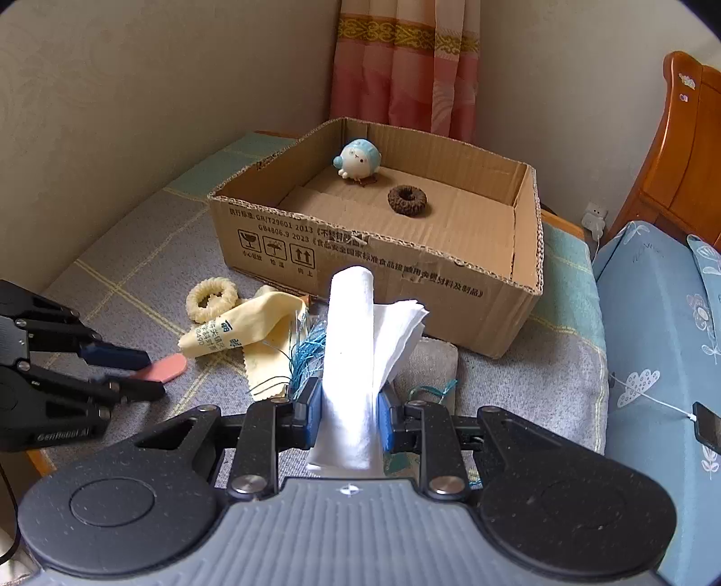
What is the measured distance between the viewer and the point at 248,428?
0.261 ft

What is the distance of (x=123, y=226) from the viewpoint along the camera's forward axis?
0.335 metres

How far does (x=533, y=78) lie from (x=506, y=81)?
0.302 ft

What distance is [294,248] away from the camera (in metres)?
0.239

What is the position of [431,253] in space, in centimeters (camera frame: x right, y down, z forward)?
(4.9, -3.4, 19.5)

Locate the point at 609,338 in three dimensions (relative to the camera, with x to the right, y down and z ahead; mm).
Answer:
(673, 76, 676)

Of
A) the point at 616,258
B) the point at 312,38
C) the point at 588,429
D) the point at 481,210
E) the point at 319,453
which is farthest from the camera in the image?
the point at 616,258

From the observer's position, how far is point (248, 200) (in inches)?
11.27

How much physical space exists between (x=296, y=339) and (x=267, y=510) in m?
0.187

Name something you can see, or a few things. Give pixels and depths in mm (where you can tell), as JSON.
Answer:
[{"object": "toy bird", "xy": [358, 158], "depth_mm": 351}, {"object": "cardboard box", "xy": [525, 253]}]

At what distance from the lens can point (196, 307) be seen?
0.811 feet

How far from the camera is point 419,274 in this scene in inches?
8.24

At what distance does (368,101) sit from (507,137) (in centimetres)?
55.3

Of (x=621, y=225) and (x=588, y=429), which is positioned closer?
(x=588, y=429)

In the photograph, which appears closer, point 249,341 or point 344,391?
point 344,391

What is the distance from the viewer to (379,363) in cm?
13.2

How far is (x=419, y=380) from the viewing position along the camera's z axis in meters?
0.211

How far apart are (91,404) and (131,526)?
5.71 inches
